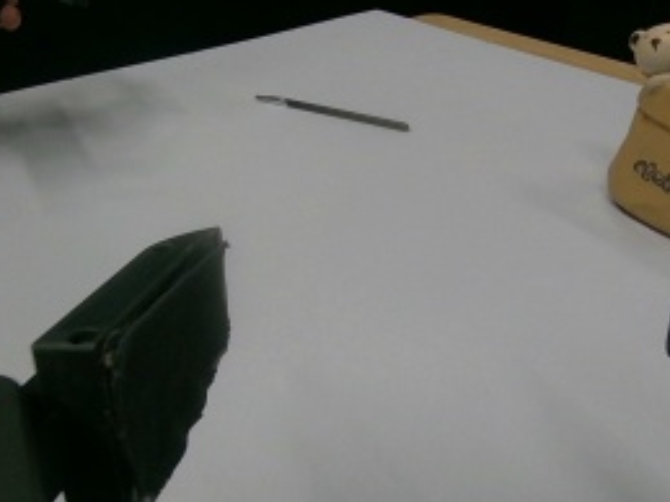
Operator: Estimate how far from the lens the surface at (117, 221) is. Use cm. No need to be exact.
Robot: 35cm
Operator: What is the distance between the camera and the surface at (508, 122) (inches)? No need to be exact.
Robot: 16in
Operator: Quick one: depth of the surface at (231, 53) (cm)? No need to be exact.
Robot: 61cm
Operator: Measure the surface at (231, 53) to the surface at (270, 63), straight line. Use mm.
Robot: 62mm
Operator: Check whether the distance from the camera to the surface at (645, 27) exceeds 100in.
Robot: No
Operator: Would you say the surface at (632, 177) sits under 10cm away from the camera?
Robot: No
